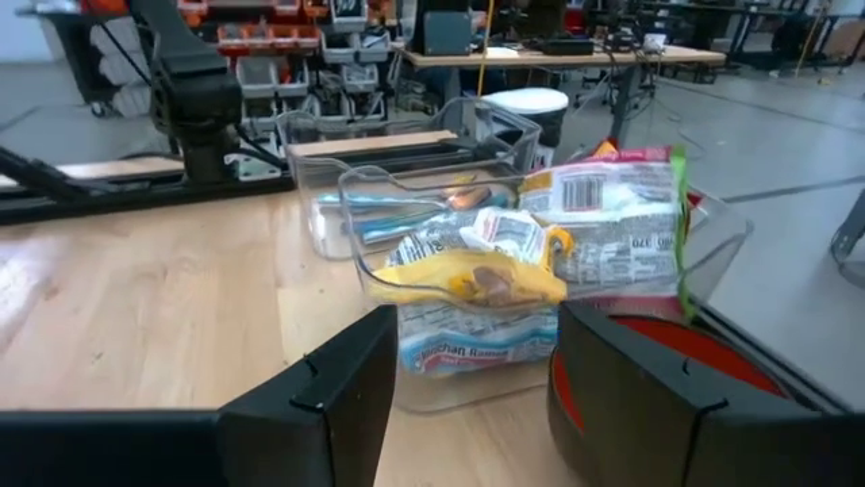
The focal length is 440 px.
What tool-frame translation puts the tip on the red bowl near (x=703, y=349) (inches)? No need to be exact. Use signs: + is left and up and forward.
[-5, -3, 4]
